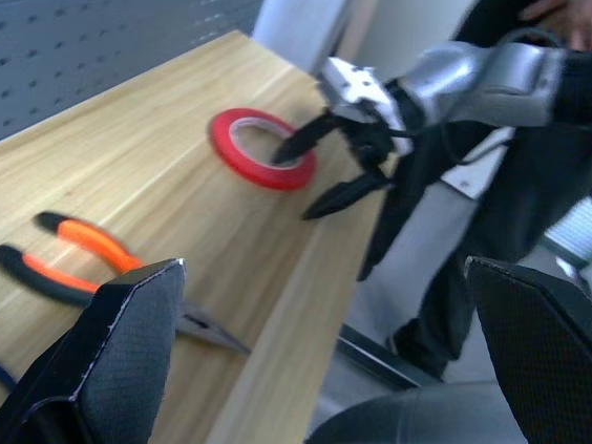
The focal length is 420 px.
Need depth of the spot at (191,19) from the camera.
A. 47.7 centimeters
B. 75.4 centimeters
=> A. 47.7 centimeters
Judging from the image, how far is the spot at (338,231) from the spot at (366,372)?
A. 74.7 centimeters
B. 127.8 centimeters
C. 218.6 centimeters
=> A. 74.7 centimeters
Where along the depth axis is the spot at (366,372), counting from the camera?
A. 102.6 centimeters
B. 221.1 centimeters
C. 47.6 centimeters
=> A. 102.6 centimeters
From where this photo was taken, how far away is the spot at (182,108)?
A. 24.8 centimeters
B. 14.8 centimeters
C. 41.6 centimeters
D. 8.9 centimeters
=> C. 41.6 centimeters
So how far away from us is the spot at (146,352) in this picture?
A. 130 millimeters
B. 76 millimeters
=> B. 76 millimeters
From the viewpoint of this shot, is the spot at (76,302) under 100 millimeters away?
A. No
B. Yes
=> A. No
